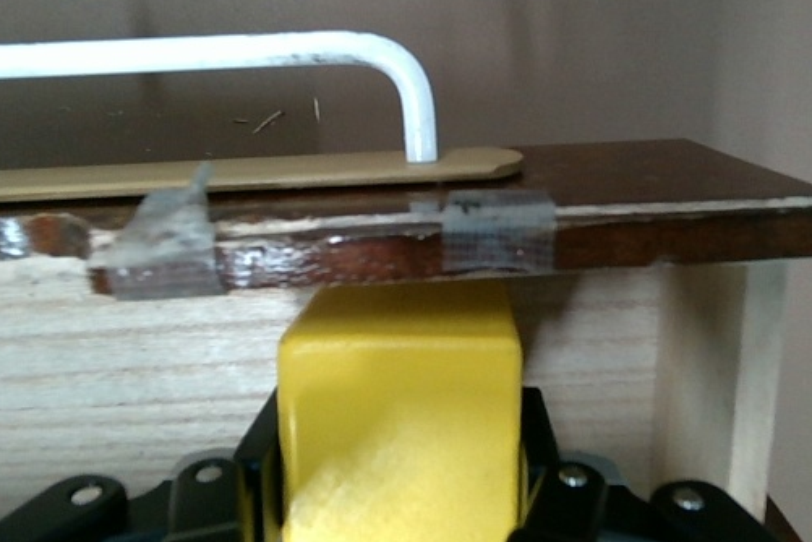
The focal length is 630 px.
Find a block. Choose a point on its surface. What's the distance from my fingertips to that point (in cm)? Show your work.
Where the fingertips would meet: pixel (411, 421), depth ~ 16.4 cm
Block: pixel (401, 375), depth ~ 12.5 cm
Ahead = object depth - fingertip depth = 12.5 - 16.4 = -3.9 cm
Right of the fingertips ~ 0.0 cm
Down from the fingertips ~ -2.3 cm
Distance = sqrt(ahead**2 + right**2 + down**2) = sqrt((-3.9)**2 + 0.0**2 + (-2.3)**2) = 4.5 cm
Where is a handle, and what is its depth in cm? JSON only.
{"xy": [324, 47], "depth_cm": 13.7}
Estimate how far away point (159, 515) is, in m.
0.105
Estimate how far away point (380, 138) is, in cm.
30.1
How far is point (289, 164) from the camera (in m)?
0.145
